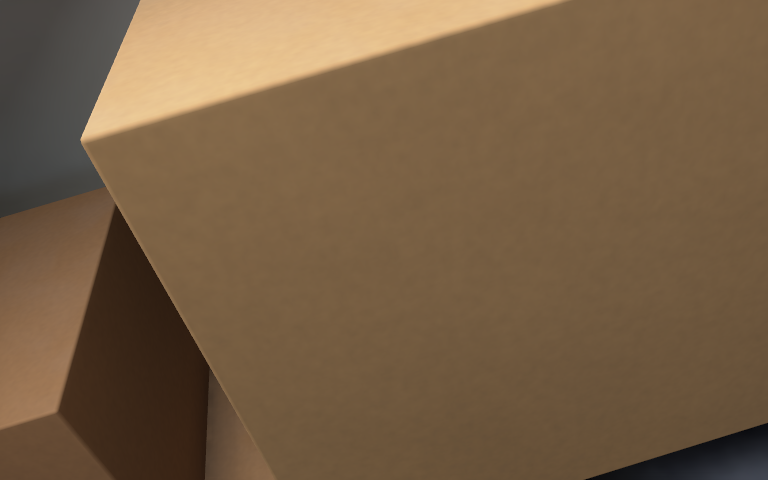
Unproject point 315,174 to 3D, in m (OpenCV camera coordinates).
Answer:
(-0.022, -0.021, 0.205)

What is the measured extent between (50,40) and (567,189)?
0.56 m

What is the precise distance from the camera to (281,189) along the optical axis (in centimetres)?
20.5

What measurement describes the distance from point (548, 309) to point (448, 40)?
12.0 cm

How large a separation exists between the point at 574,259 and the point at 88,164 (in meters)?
0.59

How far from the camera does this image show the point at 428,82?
19.4 cm

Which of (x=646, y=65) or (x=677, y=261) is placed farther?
(x=677, y=261)

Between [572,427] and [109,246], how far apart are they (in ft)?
1.15

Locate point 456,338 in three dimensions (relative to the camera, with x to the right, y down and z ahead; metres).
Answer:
(0.029, 0.039, 0.258)

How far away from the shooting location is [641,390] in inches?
11.83

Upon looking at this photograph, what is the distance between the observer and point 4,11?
0.59 meters

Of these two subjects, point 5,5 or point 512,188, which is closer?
point 512,188

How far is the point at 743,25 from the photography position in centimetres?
20.3

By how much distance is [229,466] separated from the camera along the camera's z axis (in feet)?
1.77

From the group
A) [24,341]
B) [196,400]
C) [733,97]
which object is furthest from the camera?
[196,400]

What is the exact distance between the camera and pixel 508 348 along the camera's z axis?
267mm

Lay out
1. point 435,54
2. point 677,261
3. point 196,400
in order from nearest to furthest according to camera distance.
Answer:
point 435,54
point 677,261
point 196,400

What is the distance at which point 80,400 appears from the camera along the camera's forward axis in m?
0.38

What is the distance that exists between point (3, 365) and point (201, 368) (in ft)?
0.77

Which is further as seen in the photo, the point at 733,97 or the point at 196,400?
the point at 196,400

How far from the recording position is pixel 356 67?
18.7 cm

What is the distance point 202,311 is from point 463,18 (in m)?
0.13

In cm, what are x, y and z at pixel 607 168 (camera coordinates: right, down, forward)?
(7.7, -2.5, 22.5)
